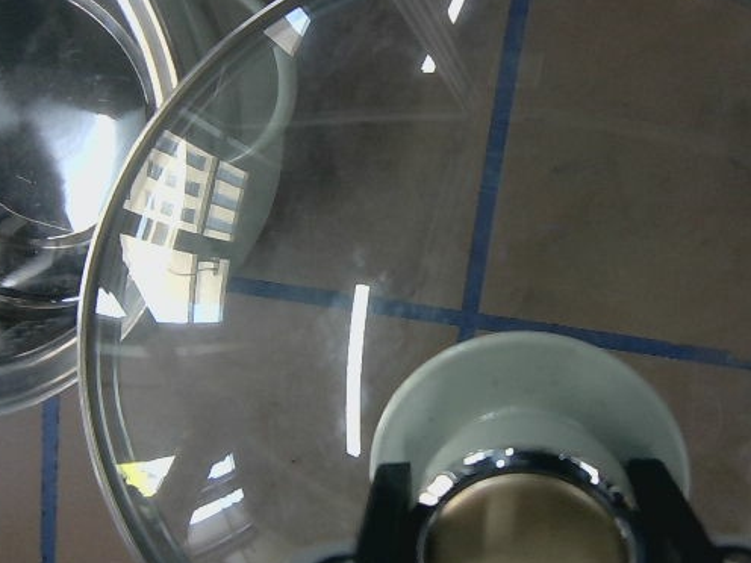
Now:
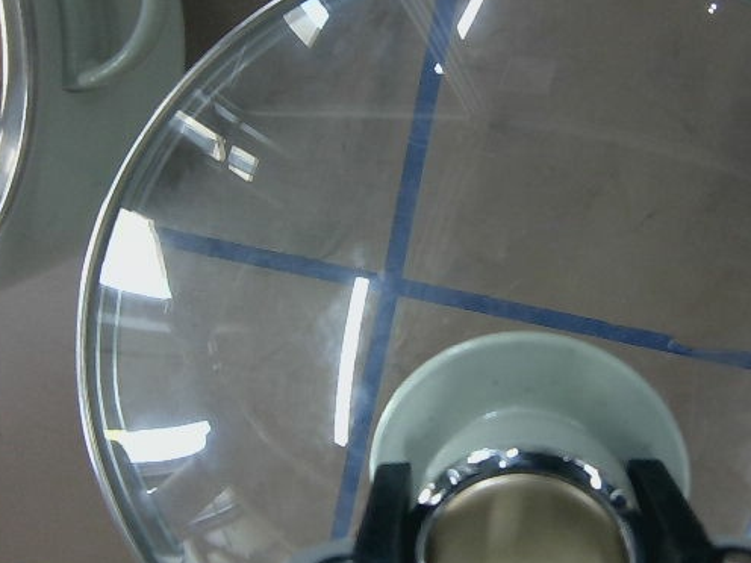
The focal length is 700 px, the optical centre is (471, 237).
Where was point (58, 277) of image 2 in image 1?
hidden
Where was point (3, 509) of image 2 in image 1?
[117, 547]
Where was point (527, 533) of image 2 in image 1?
moved
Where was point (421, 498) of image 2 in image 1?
moved
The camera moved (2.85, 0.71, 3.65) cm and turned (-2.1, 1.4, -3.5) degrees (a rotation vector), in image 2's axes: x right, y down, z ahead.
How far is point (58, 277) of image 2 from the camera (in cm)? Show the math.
In image 1: hidden, so can't triangulate
Depth ~ 37.4 cm
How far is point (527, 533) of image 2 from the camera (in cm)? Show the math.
In image 1: it moved, so can't triangulate
Depth ~ 12.9 cm
